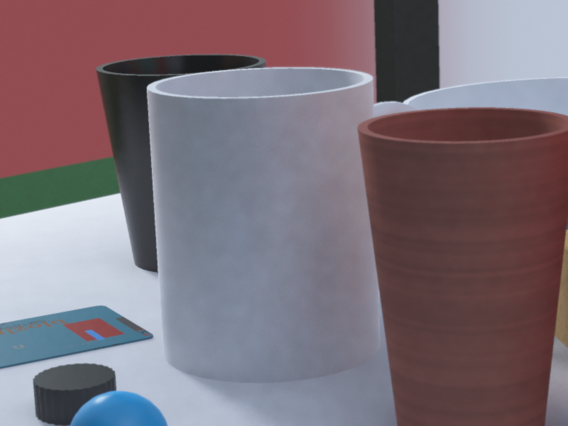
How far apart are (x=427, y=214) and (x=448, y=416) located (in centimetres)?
6.4

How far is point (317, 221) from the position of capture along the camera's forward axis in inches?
19.64

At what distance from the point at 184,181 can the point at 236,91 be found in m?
0.072

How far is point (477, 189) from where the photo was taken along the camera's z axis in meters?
0.412

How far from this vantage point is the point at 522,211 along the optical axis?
1.367ft

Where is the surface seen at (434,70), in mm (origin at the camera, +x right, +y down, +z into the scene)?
(220, -208, 2122)

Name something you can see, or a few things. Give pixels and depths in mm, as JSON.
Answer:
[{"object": "cap", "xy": [69, 390], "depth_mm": 471}, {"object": "mug", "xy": [264, 222], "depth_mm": 494}]

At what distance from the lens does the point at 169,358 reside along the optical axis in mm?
530

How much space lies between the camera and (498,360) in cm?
42.9

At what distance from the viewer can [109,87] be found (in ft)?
2.106

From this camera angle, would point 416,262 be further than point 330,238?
No

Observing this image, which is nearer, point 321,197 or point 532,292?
point 532,292

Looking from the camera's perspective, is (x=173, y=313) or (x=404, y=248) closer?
(x=404, y=248)

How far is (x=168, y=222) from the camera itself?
0.513 meters

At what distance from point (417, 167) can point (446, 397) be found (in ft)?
0.236

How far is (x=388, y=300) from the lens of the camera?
17.35 inches

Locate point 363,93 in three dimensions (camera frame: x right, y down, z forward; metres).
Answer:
(0.028, -0.042, 0.507)

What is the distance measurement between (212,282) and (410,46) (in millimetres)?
1610
